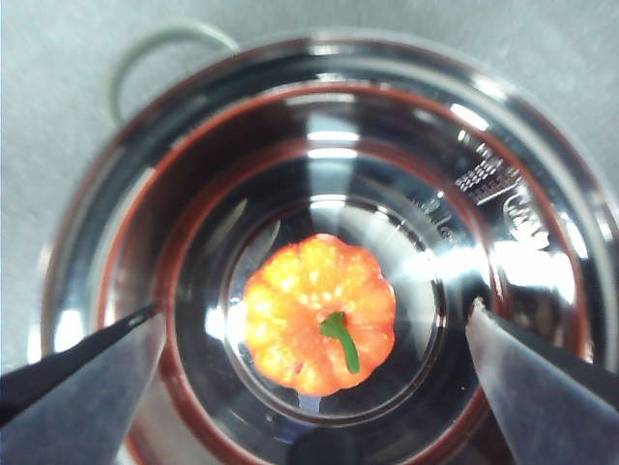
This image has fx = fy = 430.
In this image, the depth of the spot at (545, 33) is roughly 33.4 centimeters.
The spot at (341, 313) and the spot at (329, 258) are 2.5 centimeters apart.
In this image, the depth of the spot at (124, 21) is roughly 32.2 centimeters.
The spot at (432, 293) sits 26.7 centimeters from the camera.
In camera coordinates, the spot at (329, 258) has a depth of 19.9 centimeters.
